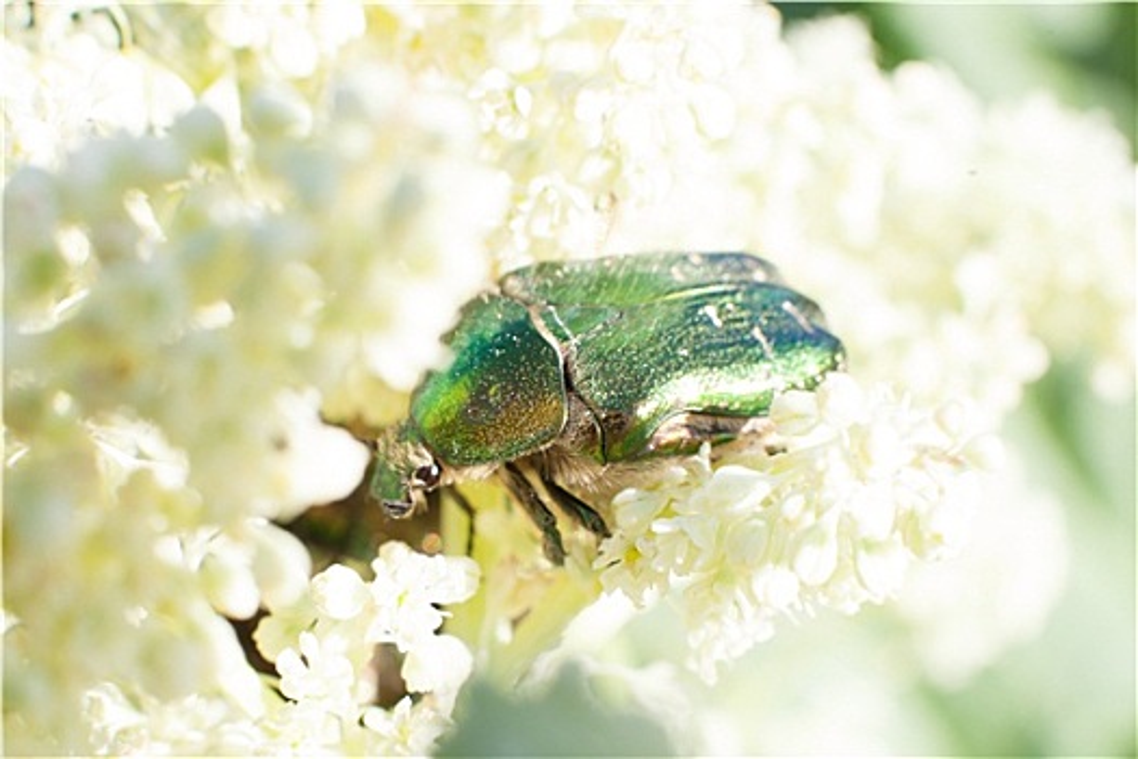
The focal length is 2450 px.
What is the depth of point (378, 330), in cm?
6.7
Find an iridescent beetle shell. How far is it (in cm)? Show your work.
Position in the image: (601, 376)
Edge pixels: (376, 454), (813, 306)
Size in the image = sqrt((813 - 376)**2 + (454 - 306)**2) = 461 px
Real size ~ 1.7 cm
Depth = focal length * real size / size in the image = 2450 * 1.7 / 461 = 9.0 cm
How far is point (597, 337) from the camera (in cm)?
9.1
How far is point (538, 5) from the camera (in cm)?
8.8
